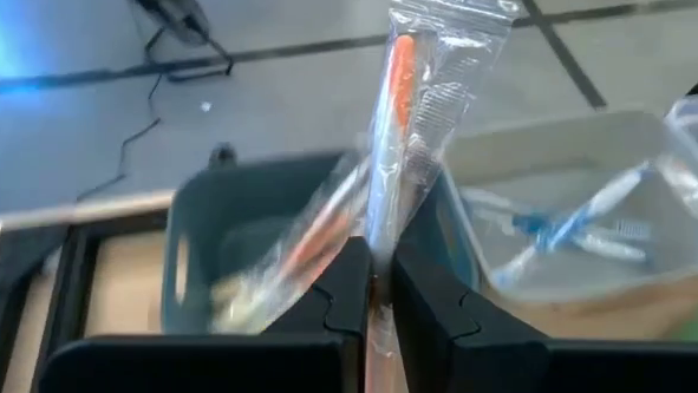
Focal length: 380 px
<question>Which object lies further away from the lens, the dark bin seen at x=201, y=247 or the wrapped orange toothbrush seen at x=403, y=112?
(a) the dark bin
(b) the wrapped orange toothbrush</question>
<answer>a</answer>
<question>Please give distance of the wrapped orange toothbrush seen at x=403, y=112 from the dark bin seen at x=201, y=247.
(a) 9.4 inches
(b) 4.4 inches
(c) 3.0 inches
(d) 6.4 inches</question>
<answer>a</answer>
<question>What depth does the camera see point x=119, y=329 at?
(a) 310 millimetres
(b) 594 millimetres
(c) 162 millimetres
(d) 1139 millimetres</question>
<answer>a</answer>
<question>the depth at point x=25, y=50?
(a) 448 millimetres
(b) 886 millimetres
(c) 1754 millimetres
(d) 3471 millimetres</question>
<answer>c</answer>
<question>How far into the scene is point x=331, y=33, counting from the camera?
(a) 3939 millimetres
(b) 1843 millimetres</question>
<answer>b</answer>
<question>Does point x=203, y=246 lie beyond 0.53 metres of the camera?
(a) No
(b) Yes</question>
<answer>a</answer>
